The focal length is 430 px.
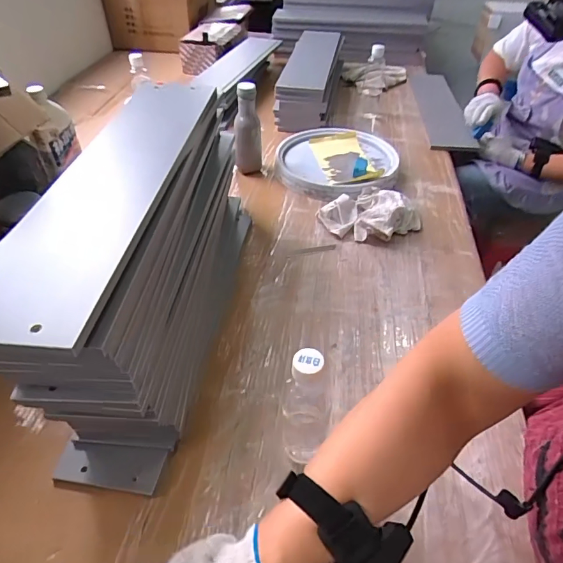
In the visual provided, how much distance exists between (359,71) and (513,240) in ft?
2.903

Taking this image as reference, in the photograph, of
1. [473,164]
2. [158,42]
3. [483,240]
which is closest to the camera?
[473,164]

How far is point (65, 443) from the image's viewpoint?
21.49 inches

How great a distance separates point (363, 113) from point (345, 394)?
1098 millimetres

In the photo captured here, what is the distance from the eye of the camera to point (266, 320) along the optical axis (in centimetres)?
70.7

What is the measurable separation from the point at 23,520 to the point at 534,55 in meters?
1.556

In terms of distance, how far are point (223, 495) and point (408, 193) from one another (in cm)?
79.4

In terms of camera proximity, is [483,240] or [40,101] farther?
[483,240]

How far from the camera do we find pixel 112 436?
540 mm

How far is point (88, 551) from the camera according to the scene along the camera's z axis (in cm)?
46.6

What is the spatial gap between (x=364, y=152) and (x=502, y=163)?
41.7 centimetres

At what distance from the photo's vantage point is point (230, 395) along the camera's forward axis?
61.7 centimetres

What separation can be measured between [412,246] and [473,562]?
55.8 centimetres

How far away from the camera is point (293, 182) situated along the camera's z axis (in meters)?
1.034

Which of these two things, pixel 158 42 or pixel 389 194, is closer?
pixel 389 194

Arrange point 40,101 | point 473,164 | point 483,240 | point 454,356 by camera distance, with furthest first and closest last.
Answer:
1. point 483,240
2. point 473,164
3. point 40,101
4. point 454,356

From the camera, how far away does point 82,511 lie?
496mm

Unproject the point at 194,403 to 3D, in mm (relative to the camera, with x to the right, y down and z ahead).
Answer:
(-122, 170, 603)

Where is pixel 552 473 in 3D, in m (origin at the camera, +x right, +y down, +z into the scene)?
(0.260, 0.184, 0.415)

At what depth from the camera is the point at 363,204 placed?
3.022 feet

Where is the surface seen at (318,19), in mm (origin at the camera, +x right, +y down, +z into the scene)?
(153, -1093, 1801)

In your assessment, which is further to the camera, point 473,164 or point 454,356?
point 473,164

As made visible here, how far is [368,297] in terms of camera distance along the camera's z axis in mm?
767
